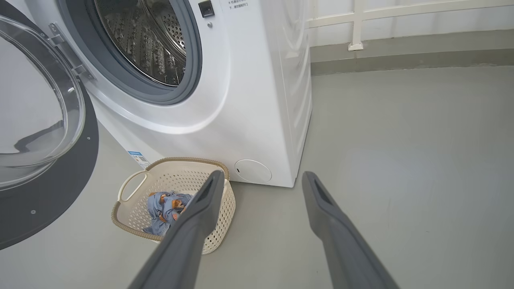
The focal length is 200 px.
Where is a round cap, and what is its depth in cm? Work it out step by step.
Location: (253, 170)
Opposite edges: (234, 169), (271, 173)
Span in the image = sqrt((271 - 234)**2 + (173 - 169)**2) = 37 px
Physical span ~ 10.5 cm
Depth = focal length * physical span / span in the image = 200 * 10.5 / 37 = 56.8 cm
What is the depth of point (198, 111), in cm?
46.2
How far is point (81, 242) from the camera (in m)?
0.58
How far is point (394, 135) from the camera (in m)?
0.60
